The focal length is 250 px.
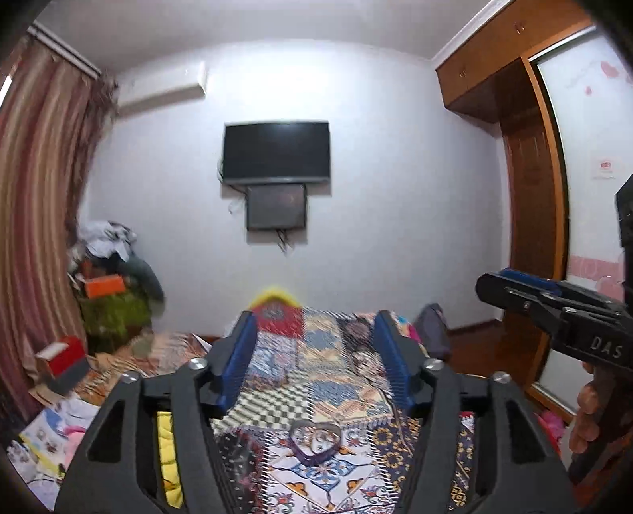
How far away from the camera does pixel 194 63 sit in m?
1.234

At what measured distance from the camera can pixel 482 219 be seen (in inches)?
69.11

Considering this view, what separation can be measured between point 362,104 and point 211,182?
123.0 cm

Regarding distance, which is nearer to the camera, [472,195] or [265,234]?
[265,234]

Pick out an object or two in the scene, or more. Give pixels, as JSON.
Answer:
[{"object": "yellow blanket", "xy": [170, 459]}]

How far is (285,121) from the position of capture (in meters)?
1.459

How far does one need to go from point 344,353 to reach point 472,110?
7.165 feet

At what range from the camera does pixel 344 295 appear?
5.601ft

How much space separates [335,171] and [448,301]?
137.4 centimetres

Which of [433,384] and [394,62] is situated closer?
[433,384]

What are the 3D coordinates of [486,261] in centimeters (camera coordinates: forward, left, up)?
(180.9, -151.6, -4.9)

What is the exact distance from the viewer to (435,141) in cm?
163.8

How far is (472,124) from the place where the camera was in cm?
166.1

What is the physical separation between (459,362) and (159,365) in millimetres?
1870

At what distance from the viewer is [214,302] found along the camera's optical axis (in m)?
1.616

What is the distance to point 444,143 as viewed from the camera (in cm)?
164.7

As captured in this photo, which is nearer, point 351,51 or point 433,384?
point 433,384

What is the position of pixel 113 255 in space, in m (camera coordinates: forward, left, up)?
(1.163, 1.287, 0.006)
